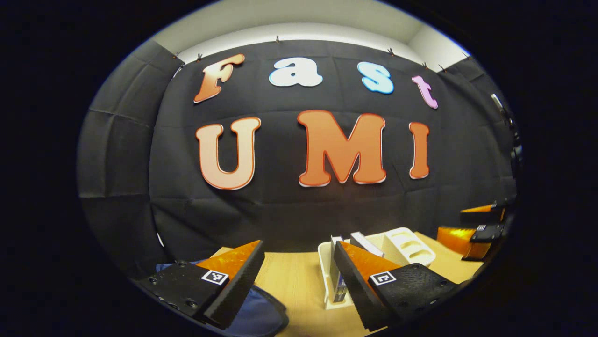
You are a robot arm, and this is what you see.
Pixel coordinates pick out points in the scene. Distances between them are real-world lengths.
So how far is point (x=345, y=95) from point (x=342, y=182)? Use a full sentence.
Measured in 3D, the distance from point (x=345, y=95) to point (x=342, y=182) is 40.7 cm.
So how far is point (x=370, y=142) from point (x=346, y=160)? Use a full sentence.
Measured in 3D, the distance from point (x=370, y=142) to point (x=346, y=160) is 13.1 cm.
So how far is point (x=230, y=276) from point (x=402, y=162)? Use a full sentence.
Measured in 3D, the distance from point (x=230, y=276) to point (x=402, y=162) is 69.8 cm.
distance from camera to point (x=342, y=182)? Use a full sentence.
Point (x=342, y=182) lies at roughly 55.8 cm from the camera.
